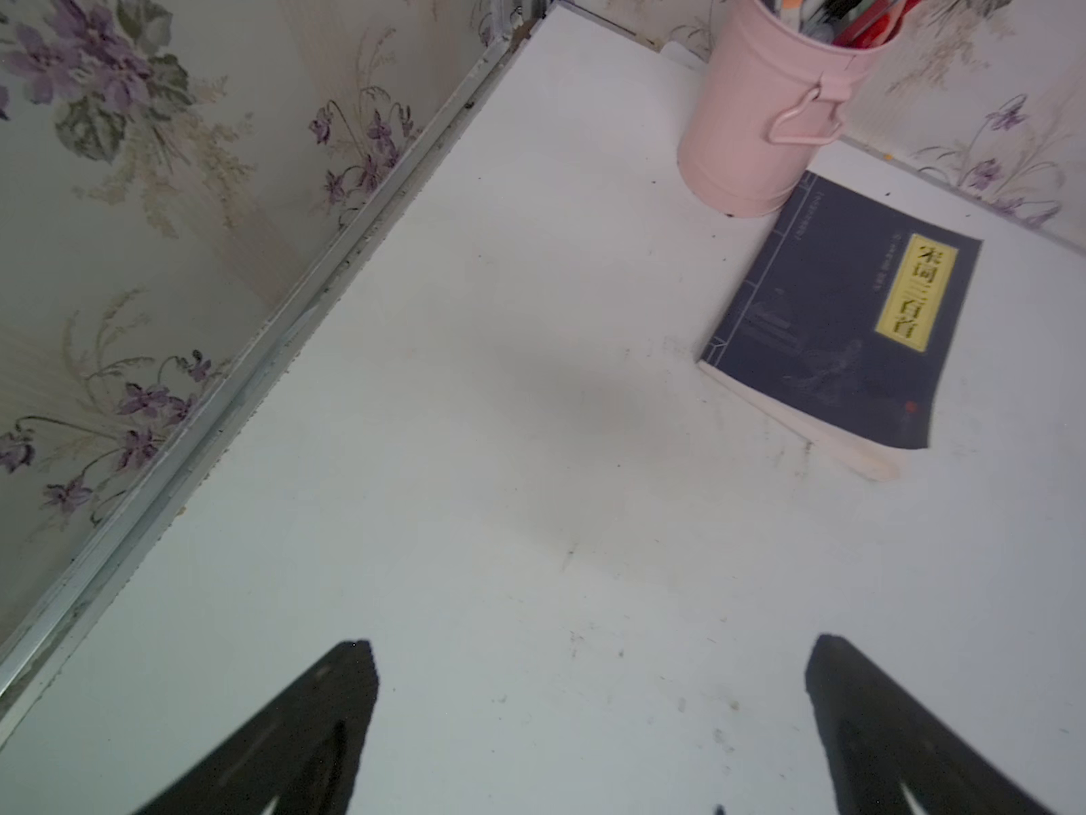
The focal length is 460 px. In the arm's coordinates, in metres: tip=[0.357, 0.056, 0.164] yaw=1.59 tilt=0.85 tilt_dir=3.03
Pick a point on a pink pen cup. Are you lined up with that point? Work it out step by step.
Pink pen cup: at (761, 119)
Spot straight below the gripper: (551, 617)
Offset right in the image ≈ 0.116 m
Offset up in the image ≈ 0.266 m
Image right, in the arm's axes = (cos(yaw), sin(yaw)) = (cos(1.59), sin(1.59)) = (-0.019, 1.000)
Image up, in the arm's axes = (-sin(yaw), cos(yaw)) = (-1.000, -0.019)
Move = offset right × image right + offset up × image up = 0.116 × (-0.019, 1.000) + 0.266 × (-1.000, -0.019) = (-0.268, 0.111) m
Goal = tip + move = (0.357, 0.056) + (-0.268, 0.111) = (0.089, 0.167) m
Distance to move = √((-0.268)² + 0.111²) = 0.290 m
Lined up (within 0.02 m)? 0.290 ≥ 0.02, so no
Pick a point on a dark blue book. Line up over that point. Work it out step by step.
Dark blue book: at (837, 317)
Spot straight below the gripper: (551, 617)
Offset right in the image ≈ 0.189 m
Offset up in the image ≈ 0.176 m
Image right, in the arm's axes = (cos(yaw), sin(yaw)) = (cos(1.59), sin(1.59)) = (-0.019, 1.000)
Image up, in the arm's axes = (-sin(yaw), cos(yaw)) = (-1.000, -0.019)
Move = offset right × image right + offset up × image up = 0.189 × (-0.019, 1.000) + 0.176 × (-1.000, -0.019) = (-0.180, 0.186) m
Goal = tip + move = (0.357, 0.056) + (-0.180, 0.186) = (0.177, 0.242) m
Distance to move = √((-0.180)² + 0.186²) = 0.259 m
Lined up before the move (within 0.02 m)? 0.259 ≥ 0.02, so no
